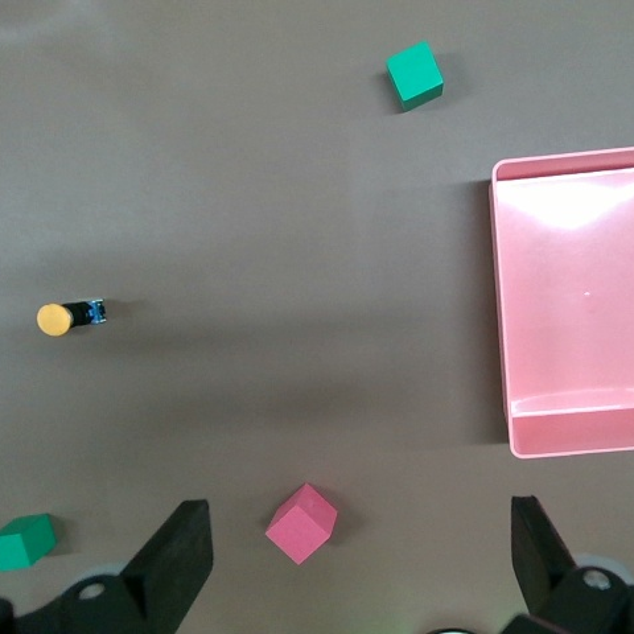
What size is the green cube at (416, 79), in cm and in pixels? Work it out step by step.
Physical size ≈ 5.6 cm
Edges: (404, 51), (426, 100)
Size in the image = √((426 - 404)² + (100 - 51)²) = 54 px
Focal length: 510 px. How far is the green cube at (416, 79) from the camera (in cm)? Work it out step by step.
Depth = focal length · physical size / size in the image = 510 · 5.6 / 54 = 52.9 cm
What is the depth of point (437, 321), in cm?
64.4
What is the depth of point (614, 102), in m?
0.588
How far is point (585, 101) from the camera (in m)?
0.590
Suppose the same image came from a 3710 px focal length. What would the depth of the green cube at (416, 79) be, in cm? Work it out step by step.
Depth = focal length · physical size / size in the image = 3710 · 5.6 / 54 = 384.7 cm
